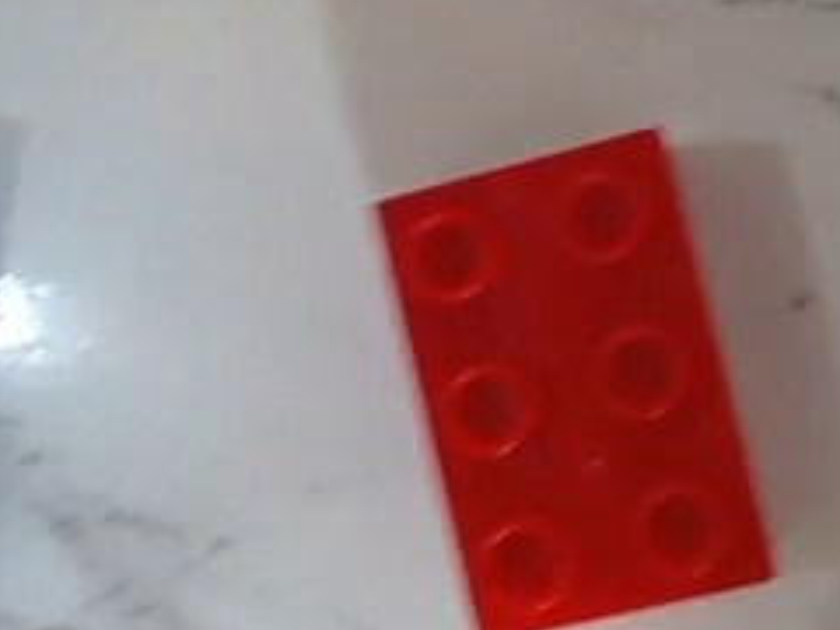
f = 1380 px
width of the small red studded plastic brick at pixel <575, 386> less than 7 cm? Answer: yes
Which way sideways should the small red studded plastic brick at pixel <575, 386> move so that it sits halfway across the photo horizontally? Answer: left
